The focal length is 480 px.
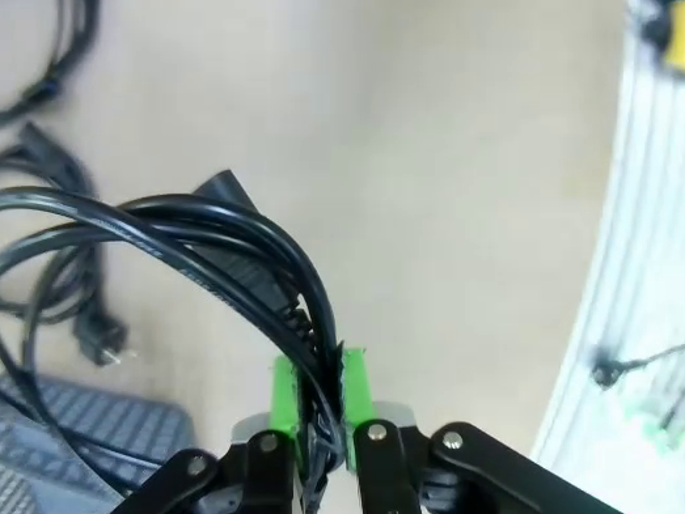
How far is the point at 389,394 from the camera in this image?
0.36 m

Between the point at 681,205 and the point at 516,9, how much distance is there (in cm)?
35.3

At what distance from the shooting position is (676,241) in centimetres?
47.0

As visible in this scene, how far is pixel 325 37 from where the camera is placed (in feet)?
0.92

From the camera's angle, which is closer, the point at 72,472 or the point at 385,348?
the point at 72,472

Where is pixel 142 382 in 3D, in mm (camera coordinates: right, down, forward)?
(-165, 103, 359)

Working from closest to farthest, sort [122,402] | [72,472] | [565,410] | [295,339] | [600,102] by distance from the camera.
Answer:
1. [295,339]
2. [72,472]
3. [600,102]
4. [122,402]
5. [565,410]

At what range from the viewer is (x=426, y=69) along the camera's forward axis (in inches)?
11.25

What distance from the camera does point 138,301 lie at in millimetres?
335

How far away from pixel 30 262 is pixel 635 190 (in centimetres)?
59.1

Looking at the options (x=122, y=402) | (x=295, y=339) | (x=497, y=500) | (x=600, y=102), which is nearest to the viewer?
(x=497, y=500)

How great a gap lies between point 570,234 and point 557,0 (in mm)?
168

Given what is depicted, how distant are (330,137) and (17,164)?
232mm

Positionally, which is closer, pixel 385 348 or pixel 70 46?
pixel 70 46

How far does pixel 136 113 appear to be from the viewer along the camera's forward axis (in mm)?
291

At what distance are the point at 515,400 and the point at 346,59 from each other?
11.61 inches

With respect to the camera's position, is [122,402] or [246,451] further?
[122,402]

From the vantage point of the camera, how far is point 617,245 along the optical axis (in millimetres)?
471

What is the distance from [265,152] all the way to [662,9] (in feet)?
1.47

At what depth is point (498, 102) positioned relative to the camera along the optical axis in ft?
0.96

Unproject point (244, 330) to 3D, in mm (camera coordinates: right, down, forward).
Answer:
(-72, 54, 343)

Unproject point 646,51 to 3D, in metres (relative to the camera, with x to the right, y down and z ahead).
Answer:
(0.328, -0.223, 0.405)

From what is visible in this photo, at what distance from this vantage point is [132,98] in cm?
28.8
